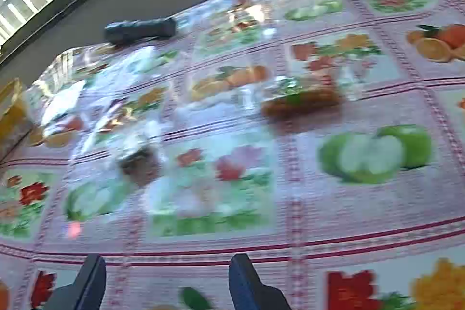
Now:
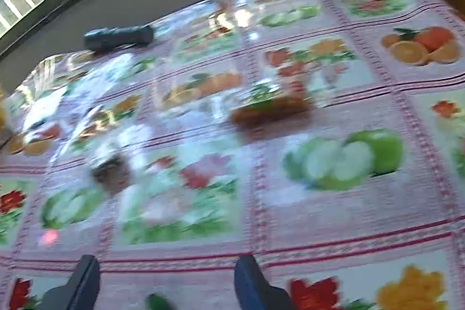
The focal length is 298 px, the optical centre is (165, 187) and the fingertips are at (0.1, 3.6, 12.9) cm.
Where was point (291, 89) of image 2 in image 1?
[320, 83]
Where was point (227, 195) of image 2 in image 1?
[261, 188]
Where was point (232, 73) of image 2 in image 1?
[259, 66]
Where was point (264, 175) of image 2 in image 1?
[297, 168]
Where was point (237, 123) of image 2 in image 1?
[268, 115]
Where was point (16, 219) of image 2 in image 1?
[38, 211]
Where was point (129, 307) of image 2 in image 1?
[161, 301]
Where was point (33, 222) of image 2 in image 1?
[56, 215]
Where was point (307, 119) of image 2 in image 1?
[337, 112]
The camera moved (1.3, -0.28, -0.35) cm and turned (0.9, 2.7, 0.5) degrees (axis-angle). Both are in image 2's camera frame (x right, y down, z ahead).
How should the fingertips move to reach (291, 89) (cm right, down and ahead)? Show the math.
Match in image 1: (320, 83)
Lens distortion: too large to triangulate
Depth by eye ≈ 20.7 cm
Right of the camera ≈ 9.7 cm
Down from the camera ≈ -7.5 cm
Offset = (right, down, depth) - fingertips = (9.7, -7.5, 20.7) - (0.1, 3.6, 12.9) = (9.6, -11.1, 7.8) cm
Would the fingertips close on that exact spot? no
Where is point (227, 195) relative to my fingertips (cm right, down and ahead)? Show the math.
Match in image 1: (261, 188)
Lens distortion: too large to triangulate
Depth by eye ≈ 19.8 cm
Right of the camera = (x - centre x) × depth / focal length = (227 - 165) × 19.8 / 298 = 4.1 cm
Down from the camera = (y - centre y) × depth / focal length = (195 - 187) × 19.8 / 298 = 0.5 cm
Offset = (right, down, depth) - fingertips = (4.1, 0.5, 19.8) - (0.1, 3.6, 12.9) = (4.0, -3.1, 6.9) cm
Would the fingertips close on that exact spot? no
